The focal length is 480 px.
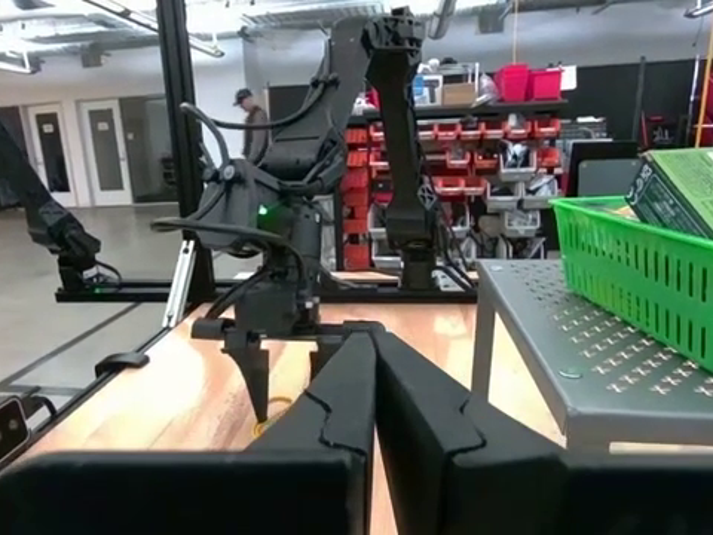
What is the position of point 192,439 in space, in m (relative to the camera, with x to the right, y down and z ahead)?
(-0.150, 0.156, 0.425)

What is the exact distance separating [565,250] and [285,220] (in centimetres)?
23.0

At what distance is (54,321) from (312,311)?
3234 millimetres

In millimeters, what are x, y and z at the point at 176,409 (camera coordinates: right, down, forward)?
(-183, 144, 473)

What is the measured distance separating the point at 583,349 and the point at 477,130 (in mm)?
2072

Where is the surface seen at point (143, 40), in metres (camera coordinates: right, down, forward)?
(-2.020, -2.143, 4.394)

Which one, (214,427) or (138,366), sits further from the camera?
(138,366)

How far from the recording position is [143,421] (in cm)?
45.2

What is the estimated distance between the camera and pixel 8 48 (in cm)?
420.4

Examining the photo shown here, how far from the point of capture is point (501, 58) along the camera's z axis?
4352 mm

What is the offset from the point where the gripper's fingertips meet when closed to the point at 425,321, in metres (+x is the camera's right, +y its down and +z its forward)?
(0.093, 0.058, 0.579)

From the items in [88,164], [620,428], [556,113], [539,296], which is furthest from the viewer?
[88,164]

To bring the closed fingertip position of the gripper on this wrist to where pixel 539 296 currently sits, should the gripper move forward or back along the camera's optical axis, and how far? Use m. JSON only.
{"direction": "forward", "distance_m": 0.193}

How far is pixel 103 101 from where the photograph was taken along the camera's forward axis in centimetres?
450.7

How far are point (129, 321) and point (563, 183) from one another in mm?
2644

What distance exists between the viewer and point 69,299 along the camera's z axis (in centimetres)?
80.8

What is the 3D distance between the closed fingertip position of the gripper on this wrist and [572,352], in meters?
0.15

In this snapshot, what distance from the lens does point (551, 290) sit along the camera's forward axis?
1.028ft

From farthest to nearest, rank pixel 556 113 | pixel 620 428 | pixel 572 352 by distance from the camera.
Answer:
pixel 556 113 > pixel 572 352 > pixel 620 428

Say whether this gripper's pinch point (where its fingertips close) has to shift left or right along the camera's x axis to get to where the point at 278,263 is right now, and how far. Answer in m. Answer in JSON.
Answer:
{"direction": "left", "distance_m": 0.072}

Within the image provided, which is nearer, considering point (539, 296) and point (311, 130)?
point (539, 296)

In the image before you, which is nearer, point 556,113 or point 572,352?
point 572,352

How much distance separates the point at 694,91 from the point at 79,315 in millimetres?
4674

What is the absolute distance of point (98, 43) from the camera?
4393mm

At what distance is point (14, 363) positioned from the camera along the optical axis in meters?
2.44

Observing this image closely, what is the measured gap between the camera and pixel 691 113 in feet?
12.11

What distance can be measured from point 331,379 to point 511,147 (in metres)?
2.24
